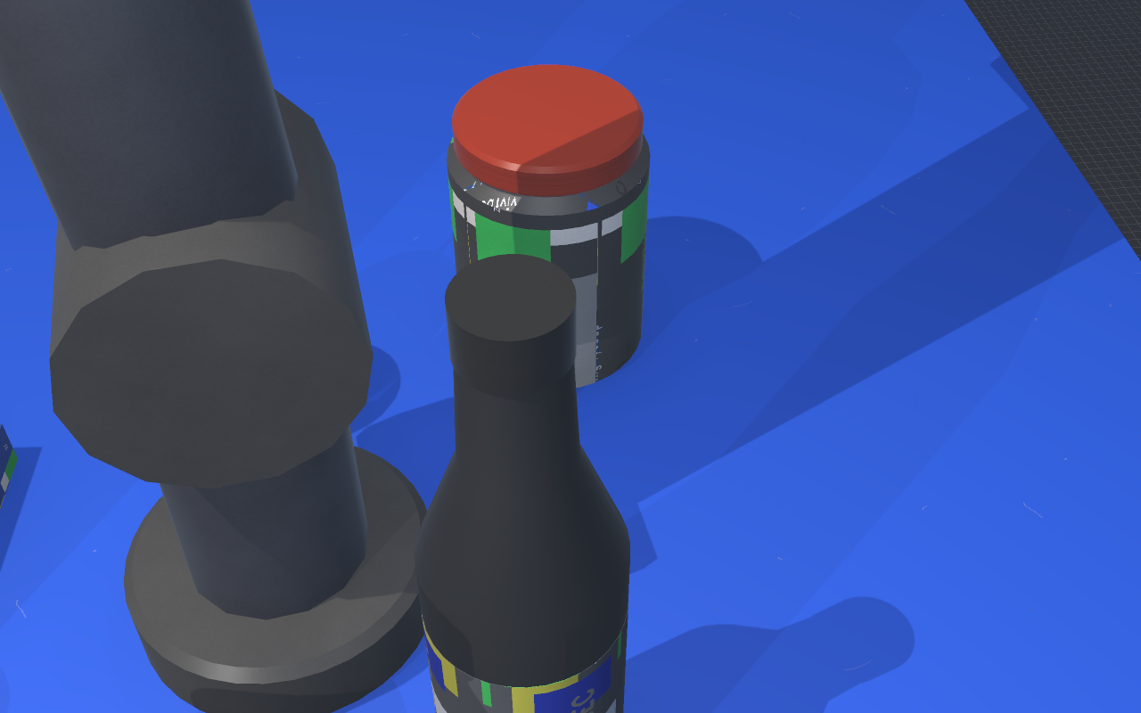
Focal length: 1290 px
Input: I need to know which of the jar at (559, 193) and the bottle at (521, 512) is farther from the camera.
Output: the jar
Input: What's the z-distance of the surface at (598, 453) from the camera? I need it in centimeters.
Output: 56.8cm
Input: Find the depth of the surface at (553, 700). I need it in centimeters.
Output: 36.0cm
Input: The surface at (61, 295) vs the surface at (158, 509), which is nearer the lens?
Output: the surface at (61, 295)
